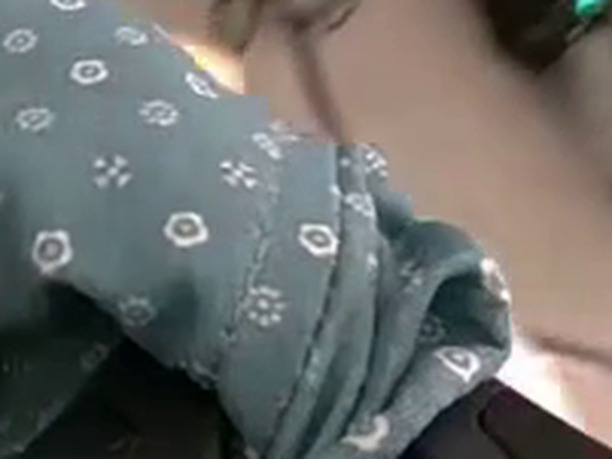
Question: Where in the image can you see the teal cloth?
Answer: (287, 430)

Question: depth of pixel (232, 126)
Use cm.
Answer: Roughly 9.1 cm

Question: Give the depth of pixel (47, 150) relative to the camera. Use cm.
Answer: Roughly 8.7 cm

